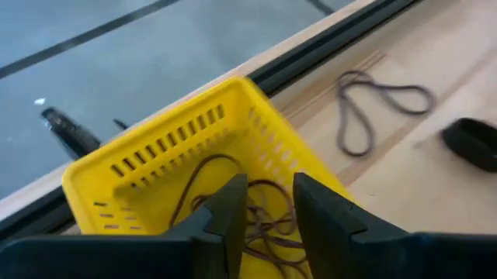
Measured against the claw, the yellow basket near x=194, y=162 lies left.
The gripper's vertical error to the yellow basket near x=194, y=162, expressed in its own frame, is 0.021 m down.
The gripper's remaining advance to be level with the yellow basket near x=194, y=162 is 0.070 m.
